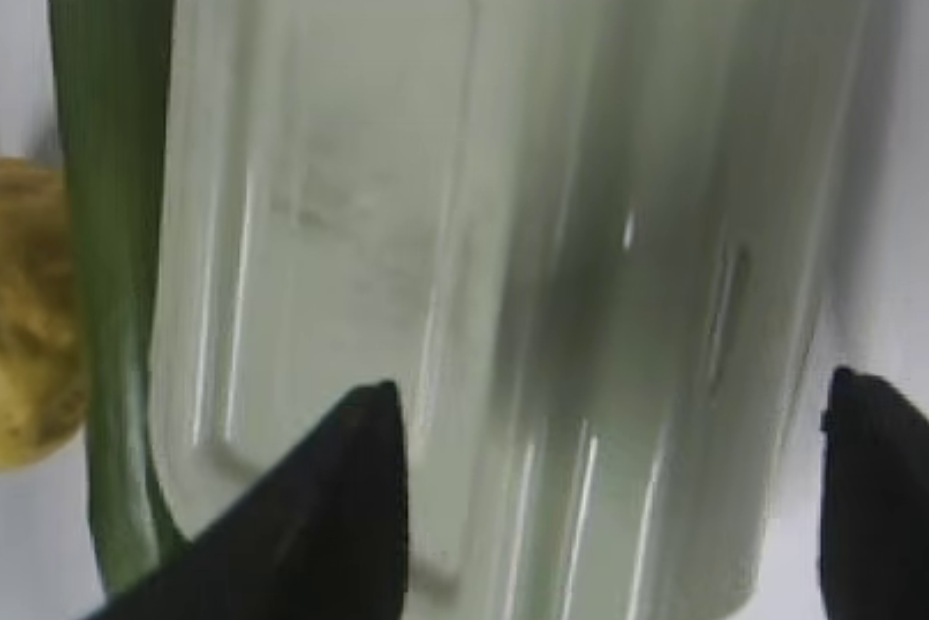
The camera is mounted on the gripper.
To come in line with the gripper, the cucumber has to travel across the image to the right.
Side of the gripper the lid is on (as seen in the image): left
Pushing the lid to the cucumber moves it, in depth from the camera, farther
